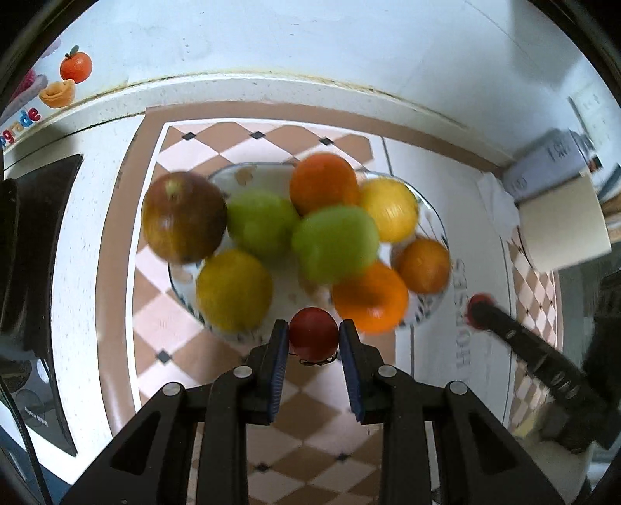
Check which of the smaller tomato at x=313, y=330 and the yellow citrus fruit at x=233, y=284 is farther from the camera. The yellow citrus fruit
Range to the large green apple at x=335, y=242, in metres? Approx. 0.141m
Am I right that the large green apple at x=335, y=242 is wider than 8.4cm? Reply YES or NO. NO
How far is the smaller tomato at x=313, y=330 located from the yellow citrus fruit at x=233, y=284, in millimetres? Approx. 59mm
